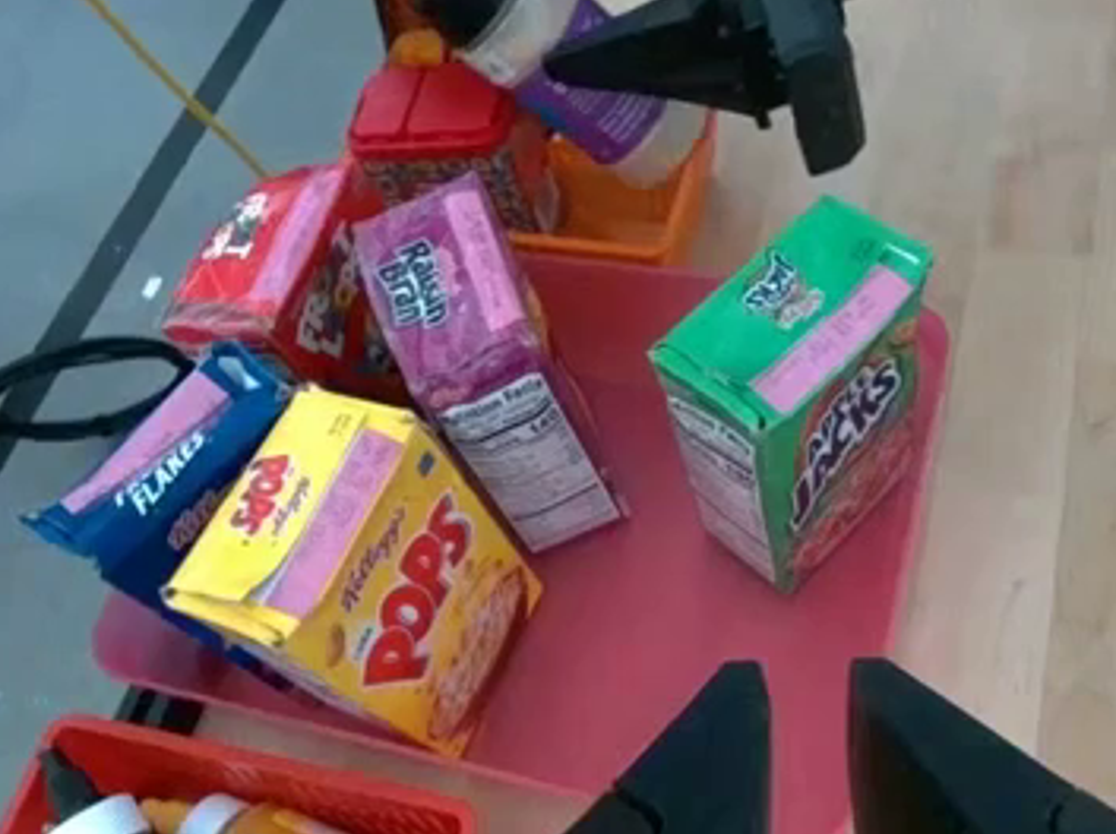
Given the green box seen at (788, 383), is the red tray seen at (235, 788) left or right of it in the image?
Left.
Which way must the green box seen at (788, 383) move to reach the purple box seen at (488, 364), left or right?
Left.
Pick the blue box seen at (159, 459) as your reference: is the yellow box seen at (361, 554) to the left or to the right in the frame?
Right.
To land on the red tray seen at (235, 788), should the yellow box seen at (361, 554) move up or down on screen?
Down.
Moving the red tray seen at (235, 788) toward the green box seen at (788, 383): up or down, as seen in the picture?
Up.
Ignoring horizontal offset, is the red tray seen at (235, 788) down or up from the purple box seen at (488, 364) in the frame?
Down.
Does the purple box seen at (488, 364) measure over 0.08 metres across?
No.
